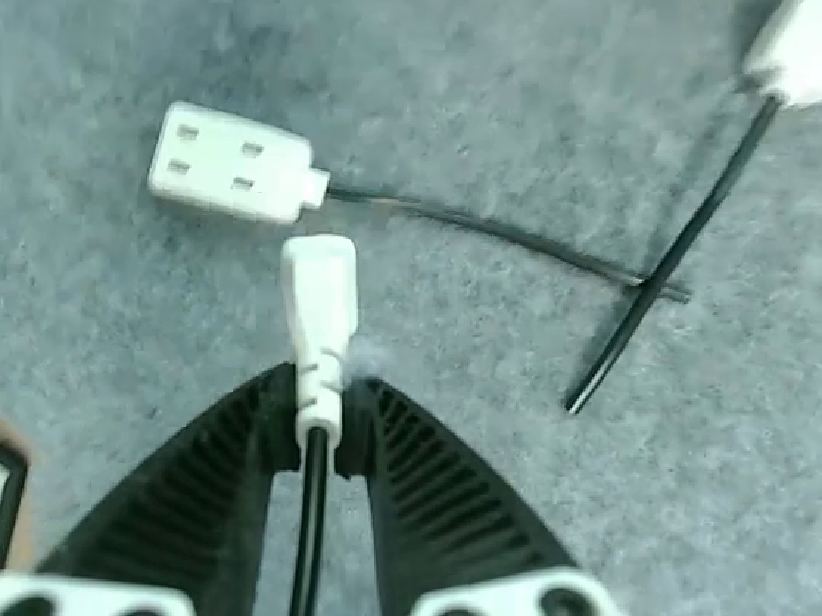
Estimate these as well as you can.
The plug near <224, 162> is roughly 31 millimetres across.
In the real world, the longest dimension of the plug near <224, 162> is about 56 millimetres.
